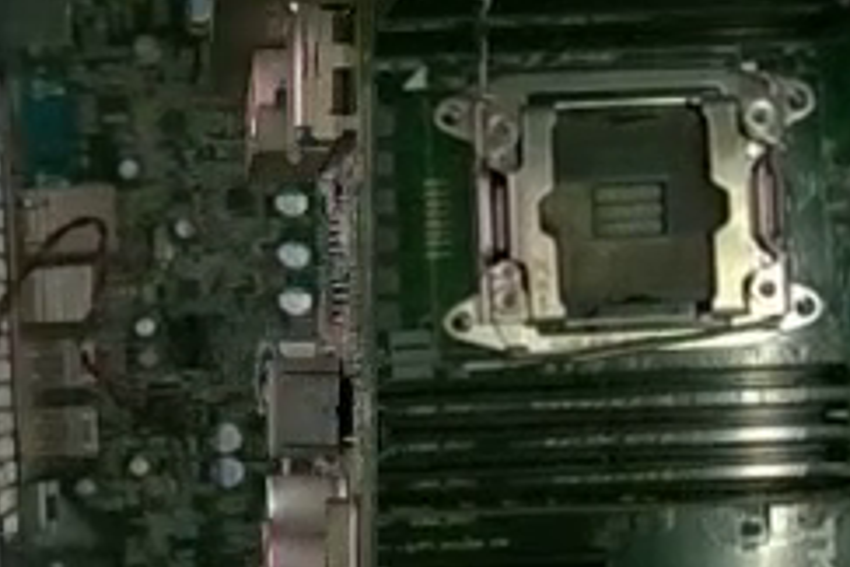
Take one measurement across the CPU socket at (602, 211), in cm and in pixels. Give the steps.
Physical size ≈ 8.2 cm
Opposite edges: (477, 216), (781, 206)
Apparent size = √((781 - 477)² + (216 - 206)²) = 304 px
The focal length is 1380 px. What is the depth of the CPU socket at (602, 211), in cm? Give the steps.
Depth = focal length × physical size / apparent size = 1380 × 8.2 / 304 = 37.2 cm
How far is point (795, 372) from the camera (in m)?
0.37
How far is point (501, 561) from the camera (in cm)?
37.5
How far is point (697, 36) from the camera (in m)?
0.37
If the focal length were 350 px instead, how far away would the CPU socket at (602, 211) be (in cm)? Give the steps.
Depth = focal length × physical size / apparent size = 350 × 8.2 / 304 = 9.4 cm
